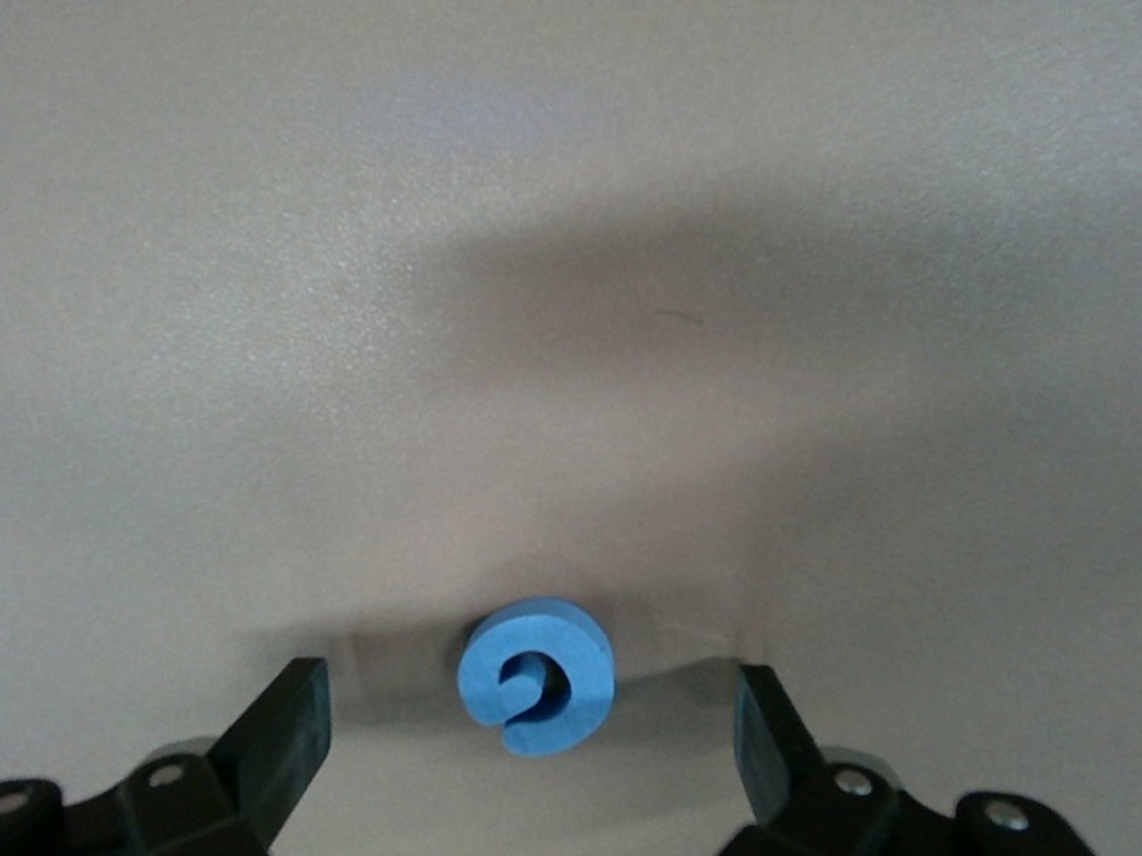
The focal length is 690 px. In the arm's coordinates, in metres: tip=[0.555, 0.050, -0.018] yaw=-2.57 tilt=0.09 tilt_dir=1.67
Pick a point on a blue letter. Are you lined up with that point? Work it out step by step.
Blue letter: at (532, 674)
Spot straight below the gripper: (533, 696)
Gap right in the picture ~ 0.002 m
Gap up in the picture ~ 0.016 m
Picture right, in the arm's axes = (cos(yaw), sin(yaw)) = (cos(-2.57), sin(-2.57)) = (-0.841, -0.541)
Picture up, in the arm's axes = (-sin(yaw), cos(yaw)) = (0.541, -0.841)
Move = gap right * picture right + gap up * picture up = 0.002 * (-0.841, -0.541) + 0.016 * (0.541, -0.841) = (0.007, -0.015) m
Goal = tip + move = (0.555, 0.050) + (0.007, -0.015) = (0.562, 0.035) m
Distance to move = sqrt(0.007**2 + (-0.015)**2) = 0.017 m
Lined up (within 0.02 m)? 0.017 < 0.02, so yes
